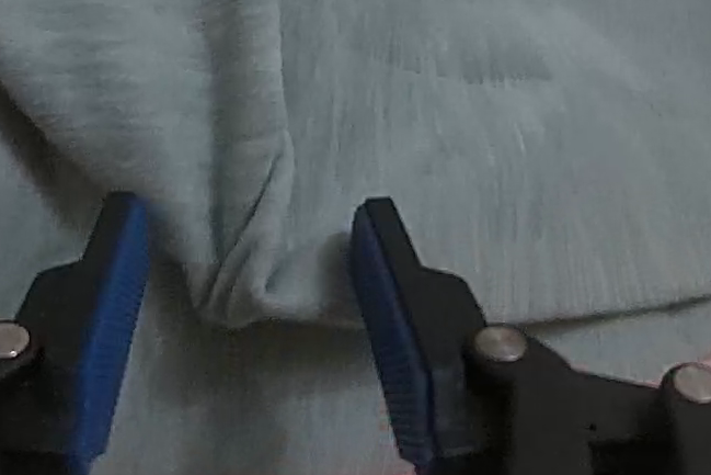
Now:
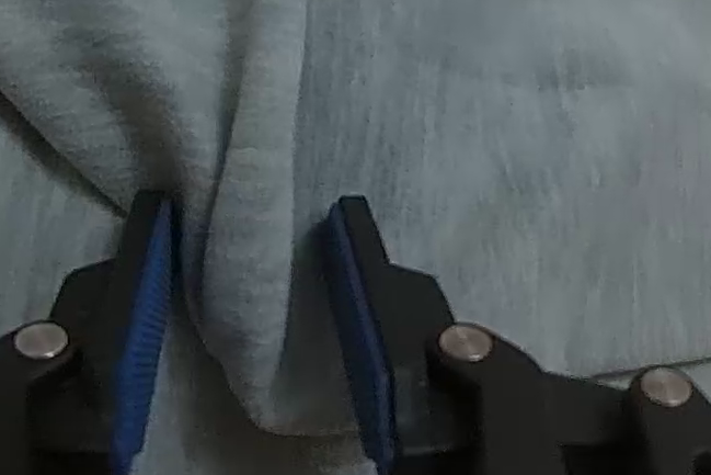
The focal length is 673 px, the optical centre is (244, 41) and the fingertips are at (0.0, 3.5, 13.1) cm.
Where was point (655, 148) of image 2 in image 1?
[575, 129]
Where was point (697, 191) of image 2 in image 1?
[614, 167]
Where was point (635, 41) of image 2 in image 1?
[554, 36]
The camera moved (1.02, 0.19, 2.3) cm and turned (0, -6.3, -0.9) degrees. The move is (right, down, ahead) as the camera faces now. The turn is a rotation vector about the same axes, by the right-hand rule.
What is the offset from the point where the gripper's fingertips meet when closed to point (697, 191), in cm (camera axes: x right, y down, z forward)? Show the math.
Same point in image 1: (614, 167)
Lens distortion: too large to triangulate
Depth by eye ≈ 14.0 cm
Right of the camera ≈ 11.6 cm
Down from the camera ≈ 3.8 cm
From the fingertips = (right, down, depth) − fingertips = (11.6, 3.8, 14.0) − (0.0, 3.5, 13.1) = (11.6, 0.3, 0.9) cm
Between the fingers? no
